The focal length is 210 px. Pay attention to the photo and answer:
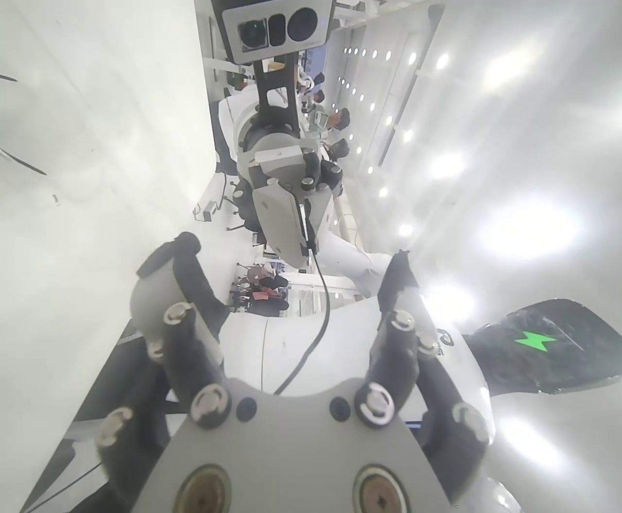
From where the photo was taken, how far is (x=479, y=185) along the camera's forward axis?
401.8cm

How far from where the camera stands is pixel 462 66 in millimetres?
4097

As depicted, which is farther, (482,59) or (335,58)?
(335,58)

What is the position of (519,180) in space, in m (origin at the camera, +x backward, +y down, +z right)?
(-3.527, -1.202, 3.584)

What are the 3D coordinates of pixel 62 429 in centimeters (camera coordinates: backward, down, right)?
(-25.4, 20.4, -27.7)

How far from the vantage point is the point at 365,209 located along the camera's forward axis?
648.5cm

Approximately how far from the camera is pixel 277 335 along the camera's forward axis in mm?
440

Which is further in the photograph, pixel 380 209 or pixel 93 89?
pixel 380 209

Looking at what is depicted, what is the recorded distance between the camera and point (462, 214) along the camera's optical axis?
4307 millimetres

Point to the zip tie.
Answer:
(326, 318)

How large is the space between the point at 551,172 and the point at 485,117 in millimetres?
1438

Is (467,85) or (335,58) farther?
(335,58)

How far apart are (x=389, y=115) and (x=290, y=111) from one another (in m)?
6.835

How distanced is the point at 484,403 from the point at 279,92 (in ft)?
1.827

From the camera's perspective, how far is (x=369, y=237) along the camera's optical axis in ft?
21.203

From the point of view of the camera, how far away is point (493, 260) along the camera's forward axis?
393.5cm

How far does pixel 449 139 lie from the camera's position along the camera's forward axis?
14.449 ft

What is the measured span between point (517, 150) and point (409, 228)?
2.273m
